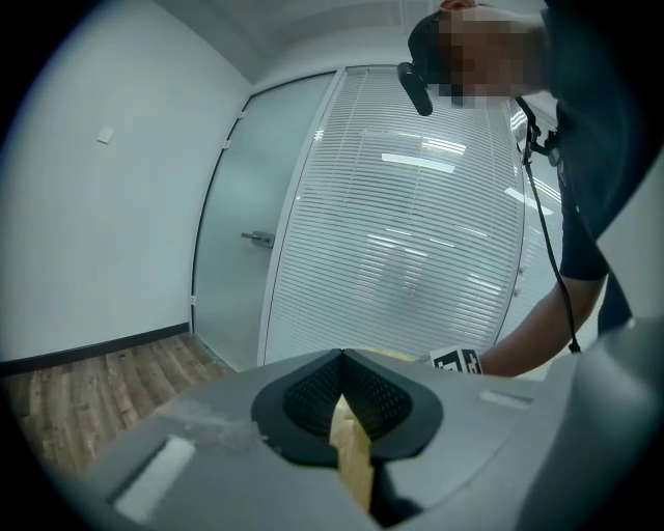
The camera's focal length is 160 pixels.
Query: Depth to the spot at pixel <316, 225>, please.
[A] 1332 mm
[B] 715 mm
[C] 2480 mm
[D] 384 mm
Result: B
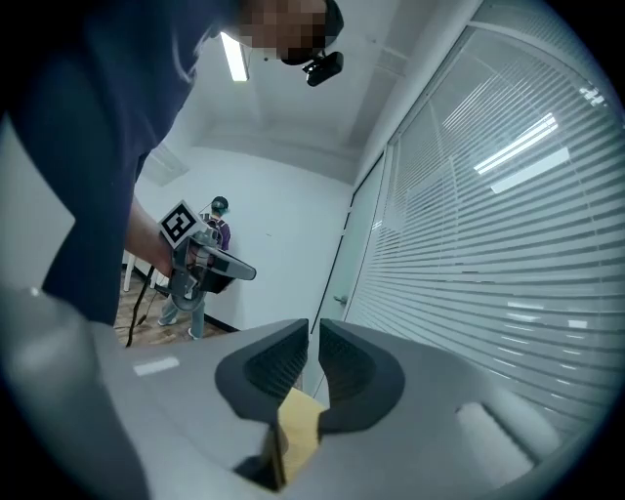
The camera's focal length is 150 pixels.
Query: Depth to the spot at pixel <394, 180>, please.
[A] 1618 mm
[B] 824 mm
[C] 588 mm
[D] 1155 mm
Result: B
